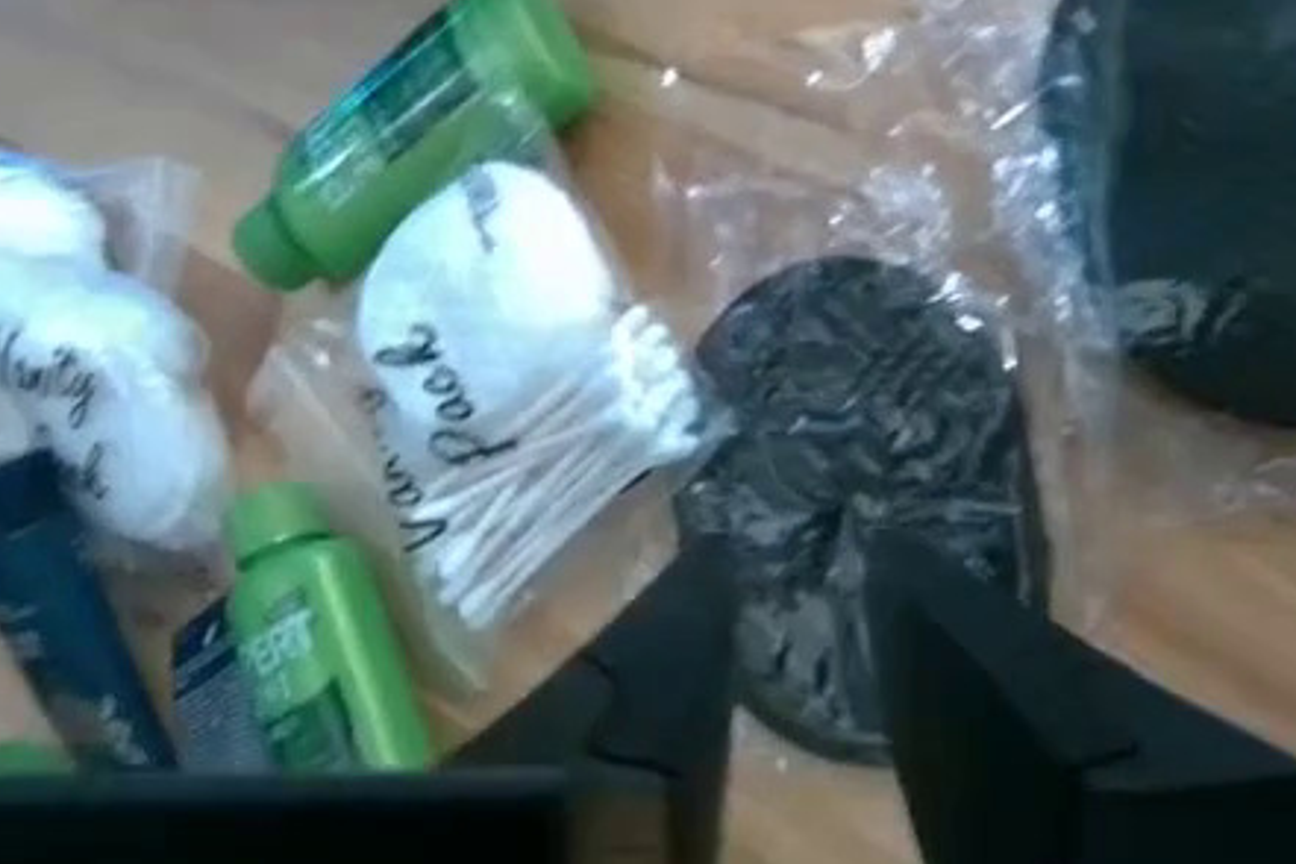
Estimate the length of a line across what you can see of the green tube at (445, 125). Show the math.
Physical span ≈ 9.6 cm
Edge pixels: (268, 283), (565, 19)
Span in the image = √((565 − 268)² + (283 − 19)²) = 397 px
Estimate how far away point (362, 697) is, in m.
0.211
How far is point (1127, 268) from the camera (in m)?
0.162
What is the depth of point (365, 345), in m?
0.207
